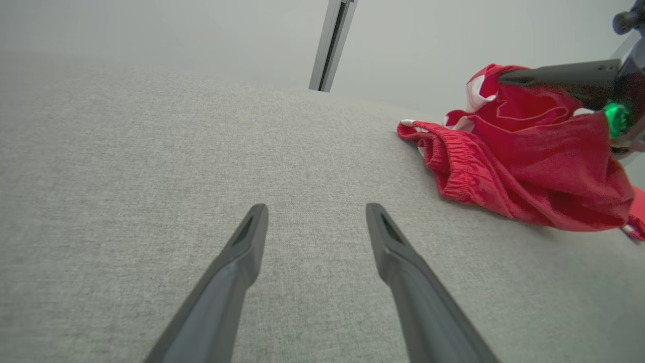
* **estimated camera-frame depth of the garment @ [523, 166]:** 22.1 centimeters
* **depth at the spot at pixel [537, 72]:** 19.6 centimeters
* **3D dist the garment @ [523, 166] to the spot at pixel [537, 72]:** 8.0 centimeters
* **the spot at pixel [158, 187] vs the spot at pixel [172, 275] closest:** The spot at pixel [172, 275]
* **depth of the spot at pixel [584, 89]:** 18.2 centimeters
